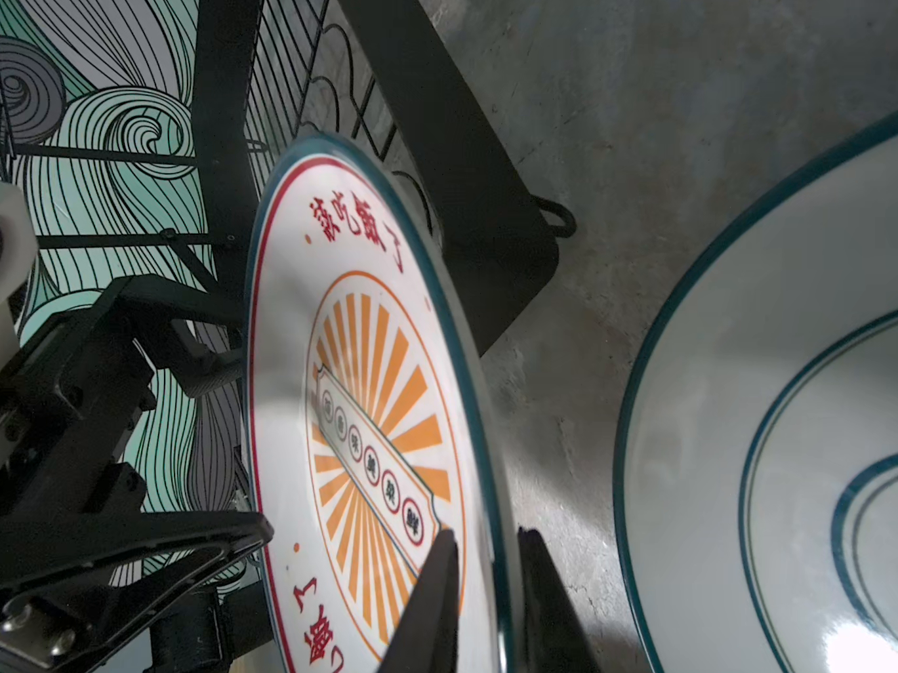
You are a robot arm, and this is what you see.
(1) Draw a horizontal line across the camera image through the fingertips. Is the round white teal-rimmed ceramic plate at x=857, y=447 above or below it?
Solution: above
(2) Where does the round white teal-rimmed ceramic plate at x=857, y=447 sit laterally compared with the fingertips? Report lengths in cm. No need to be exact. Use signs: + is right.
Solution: 10
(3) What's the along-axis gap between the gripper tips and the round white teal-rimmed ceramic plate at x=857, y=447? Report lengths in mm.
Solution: 27
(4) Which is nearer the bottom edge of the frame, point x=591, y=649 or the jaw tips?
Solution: point x=591, y=649
